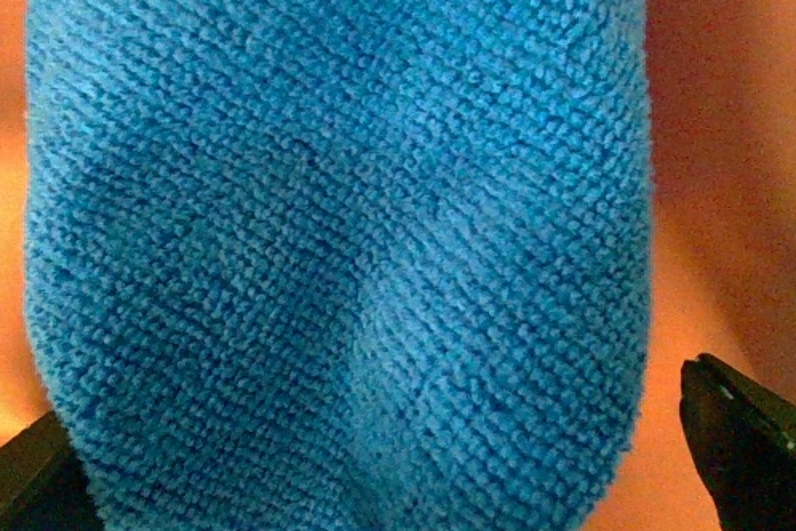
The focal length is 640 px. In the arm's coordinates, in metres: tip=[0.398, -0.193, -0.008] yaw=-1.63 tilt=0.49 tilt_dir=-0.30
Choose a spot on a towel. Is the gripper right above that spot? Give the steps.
Towel: pixel (336, 221)
Where the gripper would land: (401, 371)
Gap right in the image ≈ -0.012 m
Gap up in the image ≈ 0.024 m
Image right, in the arm's axes = (cos(yaw), sin(yaw)) = (cos(-1.63), sin(-1.63)) = (-0.059, -0.998)
Image up, in the arm's axes = (-sin(yaw), cos(yaw)) = (0.998, -0.059)
Move = gap right × image right + gap up × image up = -0.012 × (-0.059, -0.998) + 0.024 × (0.998, -0.059) = (0.025, 0.011) m
Goal = tip + move = (0.398, -0.193) + (0.025, 0.011) = (0.423, -0.182) m
Distance to move = √(0.025² + 0.011²) = 0.027 m
Lined up (within 0.02 m)? 0.027 ≥ 0.02, so no
